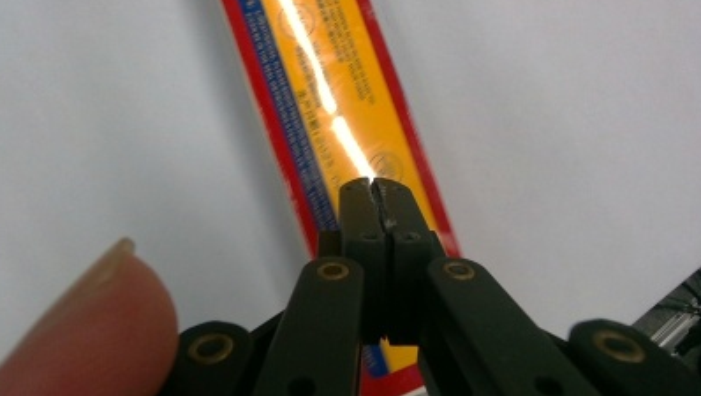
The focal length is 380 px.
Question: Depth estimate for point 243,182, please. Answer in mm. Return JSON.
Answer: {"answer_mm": 176}

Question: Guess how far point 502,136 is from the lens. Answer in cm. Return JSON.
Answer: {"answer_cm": 19.9}

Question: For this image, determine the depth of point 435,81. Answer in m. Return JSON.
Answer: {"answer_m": 0.197}

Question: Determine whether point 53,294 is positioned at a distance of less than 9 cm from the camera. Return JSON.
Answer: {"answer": false}

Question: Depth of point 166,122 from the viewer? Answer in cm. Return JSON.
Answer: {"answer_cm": 17.3}

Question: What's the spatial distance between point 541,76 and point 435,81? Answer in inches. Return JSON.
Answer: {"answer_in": 2.4}

